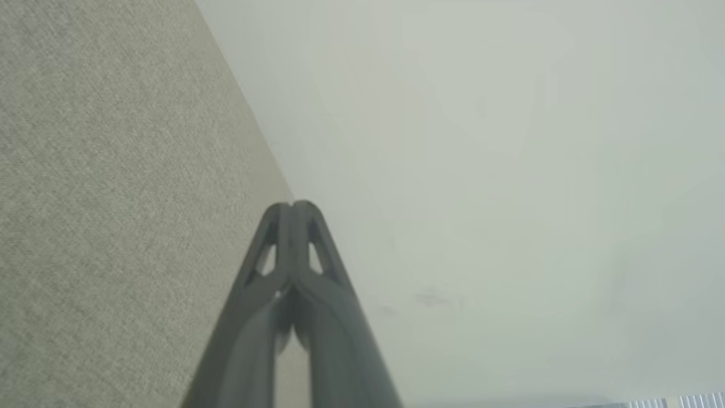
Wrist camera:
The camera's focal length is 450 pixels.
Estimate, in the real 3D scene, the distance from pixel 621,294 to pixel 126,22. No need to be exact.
about 0.99 m
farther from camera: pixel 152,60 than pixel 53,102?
yes
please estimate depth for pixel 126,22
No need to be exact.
about 0.25 m
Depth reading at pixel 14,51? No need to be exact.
about 0.17 m
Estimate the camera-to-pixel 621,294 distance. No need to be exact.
about 0.94 m
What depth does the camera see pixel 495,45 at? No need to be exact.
about 0.63 m
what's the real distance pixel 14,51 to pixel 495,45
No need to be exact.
about 0.58 m
